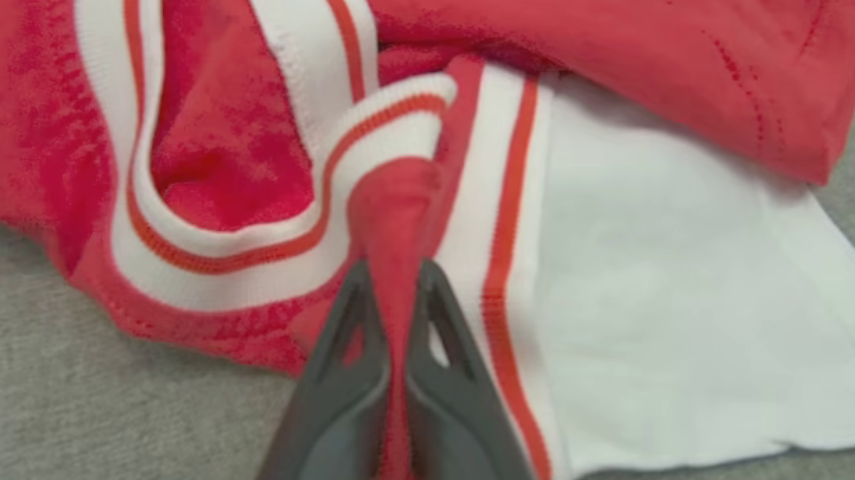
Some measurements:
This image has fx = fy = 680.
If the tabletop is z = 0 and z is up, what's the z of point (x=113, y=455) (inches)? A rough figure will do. 0 inches
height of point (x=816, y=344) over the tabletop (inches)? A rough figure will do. 0 inches
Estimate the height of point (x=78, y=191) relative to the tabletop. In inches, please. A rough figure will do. 1 inch
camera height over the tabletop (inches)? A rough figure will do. 5 inches
